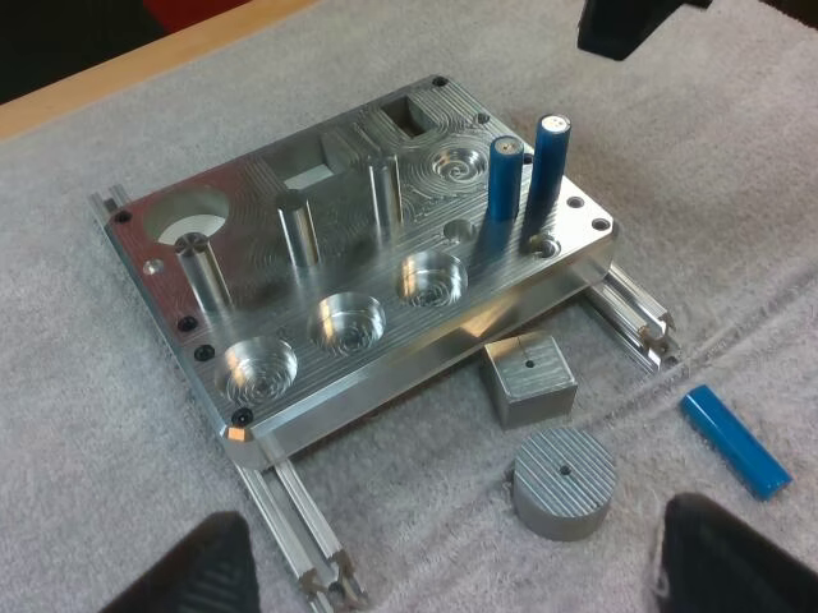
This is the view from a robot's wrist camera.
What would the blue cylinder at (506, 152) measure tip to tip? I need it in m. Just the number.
0.049

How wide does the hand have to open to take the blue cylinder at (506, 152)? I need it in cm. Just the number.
1.7

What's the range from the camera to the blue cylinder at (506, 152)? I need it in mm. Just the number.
411

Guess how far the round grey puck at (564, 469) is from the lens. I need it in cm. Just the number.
38.4

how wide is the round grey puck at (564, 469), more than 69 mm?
No

